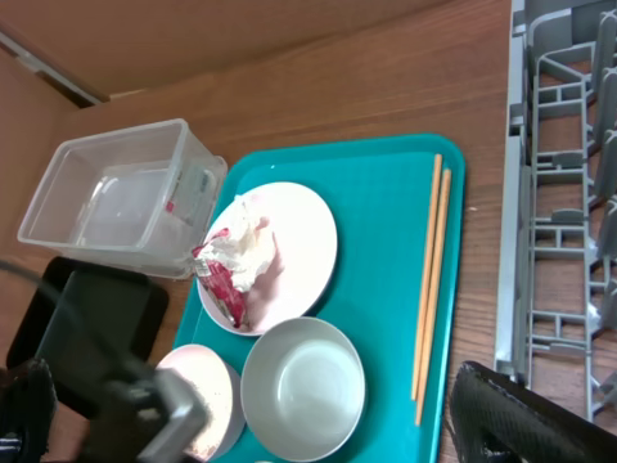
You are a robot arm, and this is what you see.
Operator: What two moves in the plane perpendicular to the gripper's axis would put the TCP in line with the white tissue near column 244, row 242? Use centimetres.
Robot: The gripper should go 0.9 centimeters left and 14.1 centimeters down.
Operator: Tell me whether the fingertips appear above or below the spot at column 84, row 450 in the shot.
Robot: The fingertips appear above the spot at column 84, row 450 in the shot.
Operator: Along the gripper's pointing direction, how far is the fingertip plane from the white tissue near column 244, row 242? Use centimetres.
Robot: 35.8 centimeters in the pointing direction.
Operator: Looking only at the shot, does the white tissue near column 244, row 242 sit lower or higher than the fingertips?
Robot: The white tissue near column 244, row 242 is higher in the shot.
